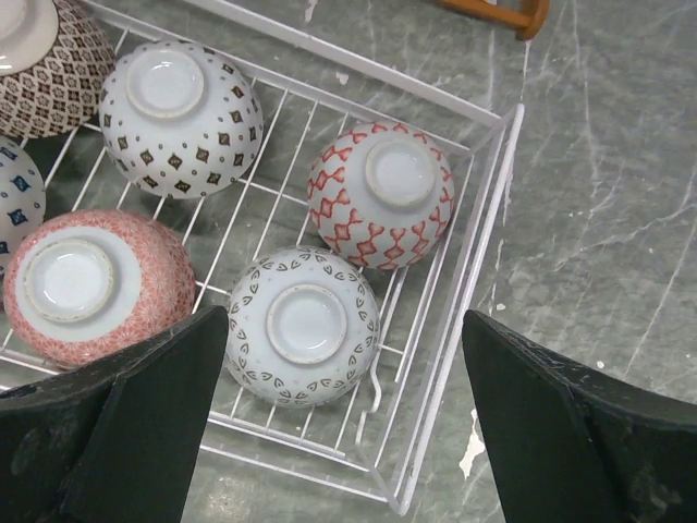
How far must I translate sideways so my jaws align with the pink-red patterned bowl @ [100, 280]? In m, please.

0.145 metres to the left

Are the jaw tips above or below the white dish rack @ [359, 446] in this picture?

above

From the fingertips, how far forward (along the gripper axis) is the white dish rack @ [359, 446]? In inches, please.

1.2 inches

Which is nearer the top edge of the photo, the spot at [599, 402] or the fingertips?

the fingertips

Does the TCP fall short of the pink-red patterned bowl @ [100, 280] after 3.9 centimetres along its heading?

yes

